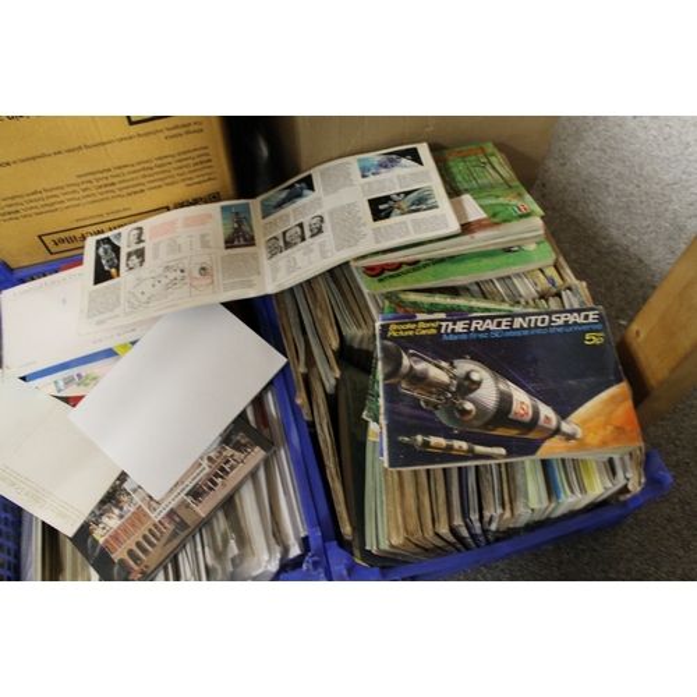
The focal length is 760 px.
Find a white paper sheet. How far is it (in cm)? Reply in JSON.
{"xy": [177, 393], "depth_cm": 76.7}
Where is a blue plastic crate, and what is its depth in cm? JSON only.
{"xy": [473, 556], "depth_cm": 70.4}
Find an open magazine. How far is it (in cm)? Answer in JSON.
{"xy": [264, 239], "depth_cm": 79.5}
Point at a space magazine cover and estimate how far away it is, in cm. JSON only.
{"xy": [502, 388], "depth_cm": 64.7}
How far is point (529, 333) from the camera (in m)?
0.67
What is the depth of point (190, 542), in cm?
72.2
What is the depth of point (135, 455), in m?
0.74
